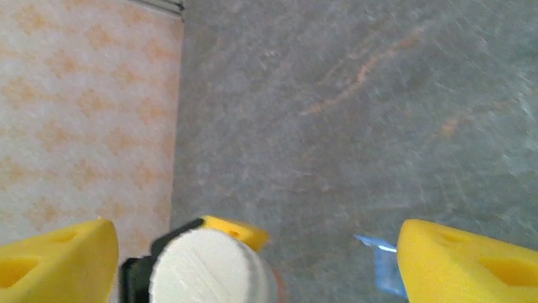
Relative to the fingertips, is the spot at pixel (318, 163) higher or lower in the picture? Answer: Higher.
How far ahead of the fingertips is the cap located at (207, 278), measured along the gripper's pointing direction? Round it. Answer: Approximately 2 cm.
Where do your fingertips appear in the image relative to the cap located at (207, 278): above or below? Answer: Above.
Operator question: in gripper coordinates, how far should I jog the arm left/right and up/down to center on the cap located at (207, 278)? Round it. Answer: Left: 2 cm; down: 5 cm.
